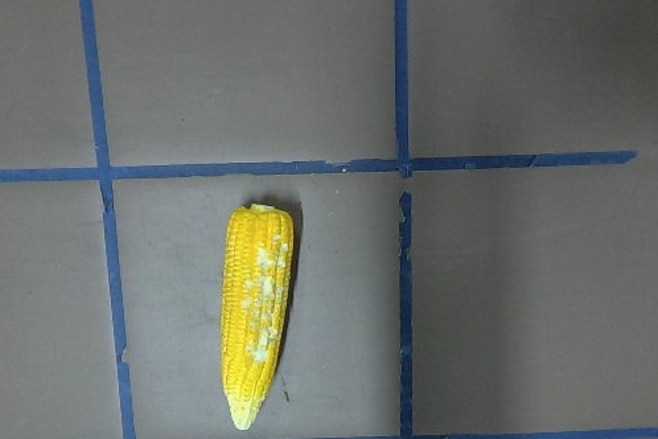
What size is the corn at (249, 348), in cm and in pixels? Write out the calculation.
Real size ≈ 18.4 cm
Edges: (242, 429), (263, 205)
Size in pixels = sqrt((263 - 242)^2 + (429 - 205)^2) = 225 px
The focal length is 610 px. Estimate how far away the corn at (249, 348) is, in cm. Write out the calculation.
Depth = focal length * real size / size in pixels = 610 * 18.4 / 225 = 49.9 cm
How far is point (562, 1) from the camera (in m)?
0.466
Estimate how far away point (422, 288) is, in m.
0.510
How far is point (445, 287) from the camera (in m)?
0.510
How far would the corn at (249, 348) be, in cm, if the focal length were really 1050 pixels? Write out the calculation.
Depth = focal length * real size / size in pixels = 1050 * 18.4 / 225 = 85.9 cm
